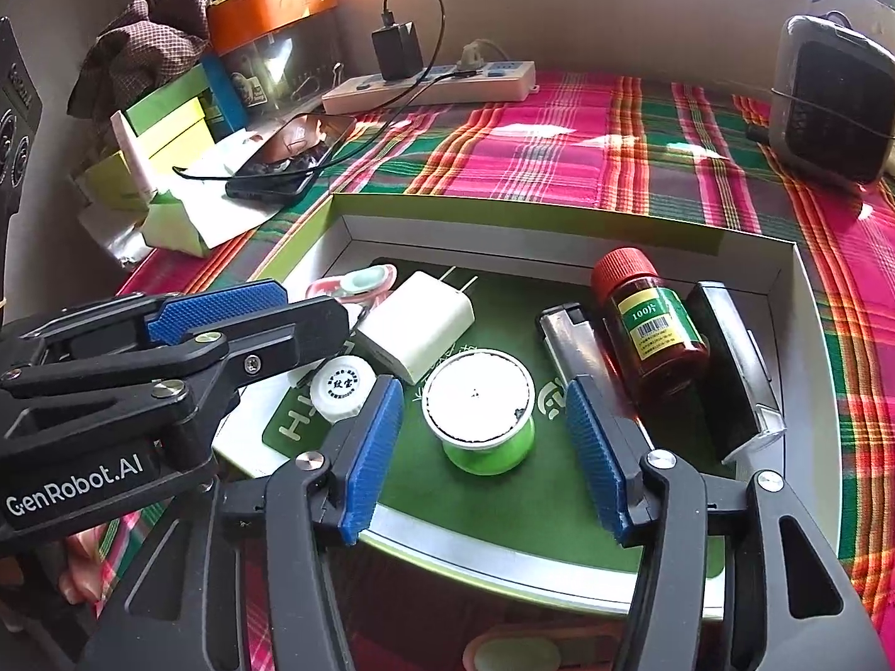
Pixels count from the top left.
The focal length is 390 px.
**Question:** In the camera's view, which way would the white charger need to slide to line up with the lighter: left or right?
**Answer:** Right

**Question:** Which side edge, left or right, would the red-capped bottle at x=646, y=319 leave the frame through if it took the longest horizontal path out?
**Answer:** Left

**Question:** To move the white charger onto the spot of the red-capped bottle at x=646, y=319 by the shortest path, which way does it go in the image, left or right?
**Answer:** Right

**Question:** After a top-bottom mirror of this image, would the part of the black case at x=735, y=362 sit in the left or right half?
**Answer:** Right

